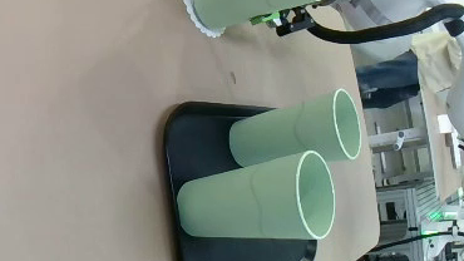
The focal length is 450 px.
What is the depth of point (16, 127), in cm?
37.0
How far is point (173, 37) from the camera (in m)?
0.54
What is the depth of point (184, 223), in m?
0.50
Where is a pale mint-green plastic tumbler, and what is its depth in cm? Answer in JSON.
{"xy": [280, 197], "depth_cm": 40.9}
